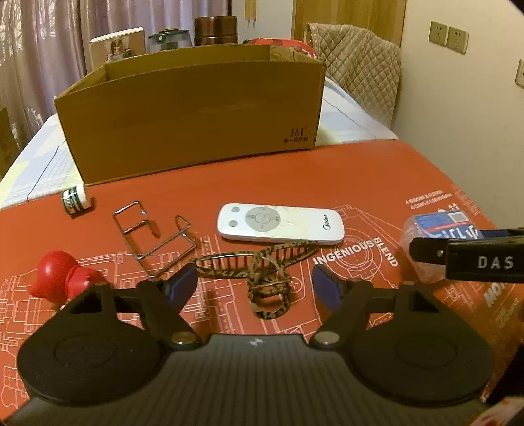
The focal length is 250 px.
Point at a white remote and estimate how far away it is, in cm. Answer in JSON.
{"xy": [280, 223], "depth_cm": 21.6}
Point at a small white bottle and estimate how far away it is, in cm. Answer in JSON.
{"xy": [75, 199], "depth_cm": 22.3}
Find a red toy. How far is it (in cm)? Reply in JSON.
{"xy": [60, 277], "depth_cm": 13.7}
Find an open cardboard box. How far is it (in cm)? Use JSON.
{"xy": [193, 111], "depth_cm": 25.5}
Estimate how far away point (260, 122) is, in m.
0.290
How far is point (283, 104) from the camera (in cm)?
28.1
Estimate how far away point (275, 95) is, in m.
0.269
